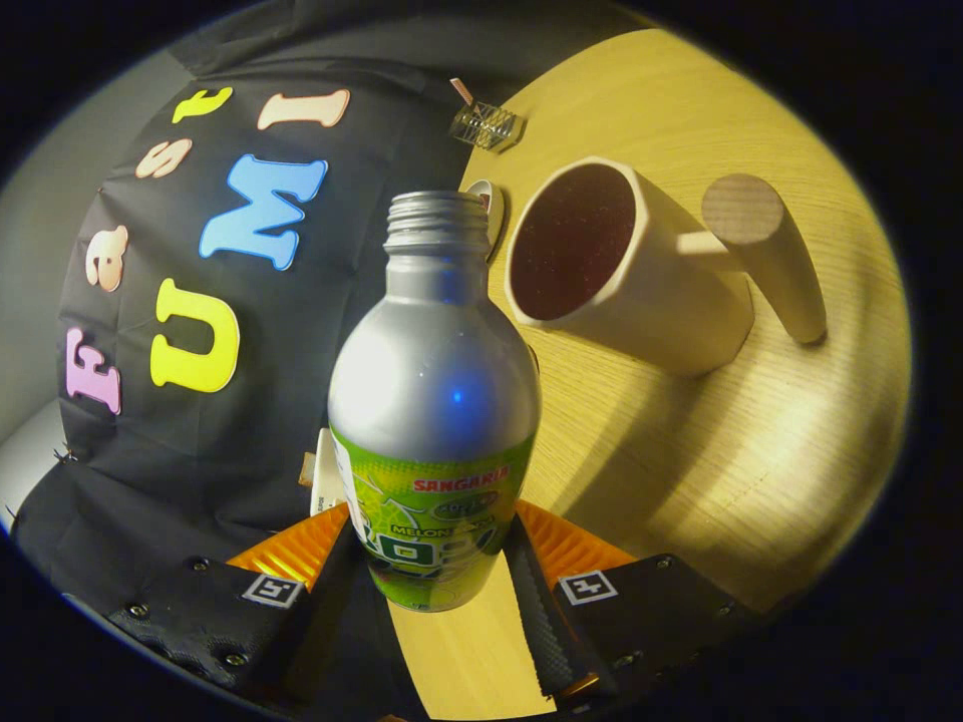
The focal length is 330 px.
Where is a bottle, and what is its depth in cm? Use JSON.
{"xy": [434, 384], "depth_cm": 7.6}
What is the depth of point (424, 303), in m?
0.082
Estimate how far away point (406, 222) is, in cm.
7.8
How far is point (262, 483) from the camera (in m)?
0.816
